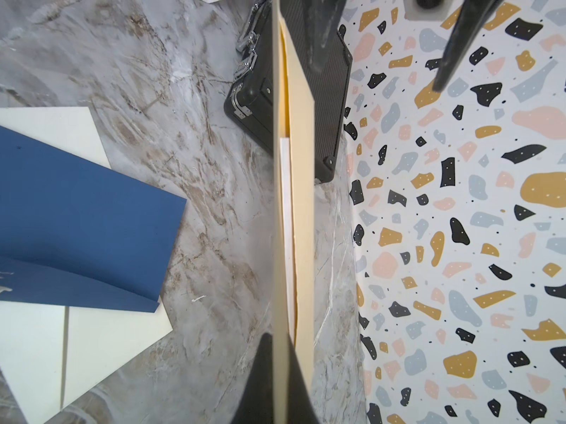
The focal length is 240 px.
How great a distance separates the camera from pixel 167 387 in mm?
243

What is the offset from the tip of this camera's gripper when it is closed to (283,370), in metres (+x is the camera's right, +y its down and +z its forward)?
(0.002, -0.005, -0.022)

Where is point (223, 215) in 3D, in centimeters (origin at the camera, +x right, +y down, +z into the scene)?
(-8.0, 0.4, 31.1)

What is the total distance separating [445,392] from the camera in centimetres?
47.5

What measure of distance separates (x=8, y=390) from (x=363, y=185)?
24.03 inches

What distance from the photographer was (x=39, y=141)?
186 mm

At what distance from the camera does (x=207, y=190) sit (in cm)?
29.7

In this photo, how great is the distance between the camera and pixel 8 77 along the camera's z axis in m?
0.179

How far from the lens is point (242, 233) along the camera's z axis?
0.332m

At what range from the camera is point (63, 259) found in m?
0.187

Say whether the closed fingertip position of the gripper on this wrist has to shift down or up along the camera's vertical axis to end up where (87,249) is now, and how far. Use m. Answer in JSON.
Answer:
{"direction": "up", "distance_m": 0.020}

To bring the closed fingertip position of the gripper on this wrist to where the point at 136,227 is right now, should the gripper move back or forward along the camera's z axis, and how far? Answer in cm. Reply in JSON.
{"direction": "forward", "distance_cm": 13.6}

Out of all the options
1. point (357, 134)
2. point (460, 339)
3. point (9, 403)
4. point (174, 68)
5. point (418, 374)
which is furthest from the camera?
point (357, 134)

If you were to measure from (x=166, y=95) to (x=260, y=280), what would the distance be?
25.3 centimetres

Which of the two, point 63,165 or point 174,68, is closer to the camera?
point 63,165

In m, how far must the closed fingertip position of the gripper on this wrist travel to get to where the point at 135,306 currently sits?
0.182

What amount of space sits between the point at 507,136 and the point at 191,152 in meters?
0.518

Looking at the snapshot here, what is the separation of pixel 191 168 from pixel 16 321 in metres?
0.189

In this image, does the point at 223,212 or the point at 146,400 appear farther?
the point at 223,212

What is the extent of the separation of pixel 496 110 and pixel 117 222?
1.959ft

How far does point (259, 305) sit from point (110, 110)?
0.281 m

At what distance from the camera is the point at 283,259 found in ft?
0.316

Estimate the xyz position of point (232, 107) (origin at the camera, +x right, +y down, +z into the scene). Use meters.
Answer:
(-0.067, -0.128, 0.310)

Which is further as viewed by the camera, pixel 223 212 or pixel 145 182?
pixel 223 212

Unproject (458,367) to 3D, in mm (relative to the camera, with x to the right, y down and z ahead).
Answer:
(333, 277, 462)

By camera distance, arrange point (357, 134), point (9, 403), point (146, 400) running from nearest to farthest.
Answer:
1. point (9, 403)
2. point (146, 400)
3. point (357, 134)

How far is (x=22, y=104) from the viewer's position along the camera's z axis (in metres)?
0.184
